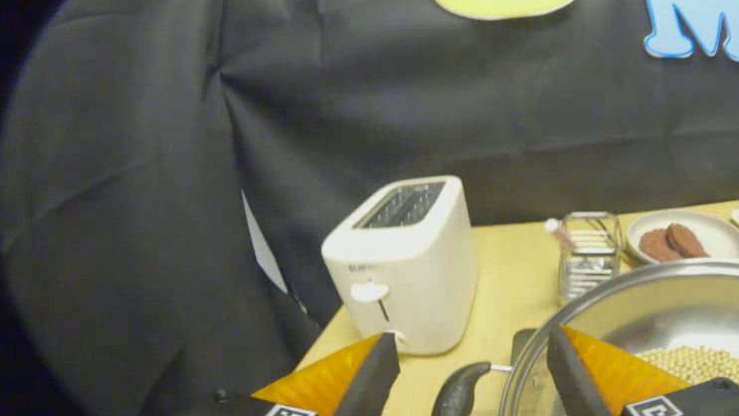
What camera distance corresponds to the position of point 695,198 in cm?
39.4

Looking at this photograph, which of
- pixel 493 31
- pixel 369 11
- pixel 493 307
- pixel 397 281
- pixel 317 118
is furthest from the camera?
pixel 317 118

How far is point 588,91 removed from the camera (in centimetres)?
43.3

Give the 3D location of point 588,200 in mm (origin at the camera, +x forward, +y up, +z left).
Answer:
(511, 14, -420)

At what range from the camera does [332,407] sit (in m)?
0.087

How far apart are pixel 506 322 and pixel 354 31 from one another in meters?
0.636

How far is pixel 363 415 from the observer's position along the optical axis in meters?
0.091

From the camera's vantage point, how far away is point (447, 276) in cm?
31.0

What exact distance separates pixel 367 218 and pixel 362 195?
34.2 centimetres

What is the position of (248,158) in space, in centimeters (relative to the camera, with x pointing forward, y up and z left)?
(72.1, 12.6, 29.8)

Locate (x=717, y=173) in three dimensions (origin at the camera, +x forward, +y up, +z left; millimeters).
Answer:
(349, 76, -696)

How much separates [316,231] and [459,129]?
42.8 cm

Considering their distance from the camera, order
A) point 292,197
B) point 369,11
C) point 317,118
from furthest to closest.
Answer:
point 292,197, point 317,118, point 369,11

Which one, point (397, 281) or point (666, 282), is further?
point (397, 281)

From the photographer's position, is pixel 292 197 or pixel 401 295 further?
pixel 292 197

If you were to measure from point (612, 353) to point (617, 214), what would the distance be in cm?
56.9

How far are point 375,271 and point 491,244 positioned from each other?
0.329 metres

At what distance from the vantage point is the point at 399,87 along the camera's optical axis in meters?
0.568

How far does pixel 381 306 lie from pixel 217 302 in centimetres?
45.4

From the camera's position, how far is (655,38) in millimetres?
326

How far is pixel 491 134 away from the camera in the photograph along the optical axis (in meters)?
0.540

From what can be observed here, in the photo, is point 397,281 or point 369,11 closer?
point 397,281

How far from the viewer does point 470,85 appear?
1.701 ft
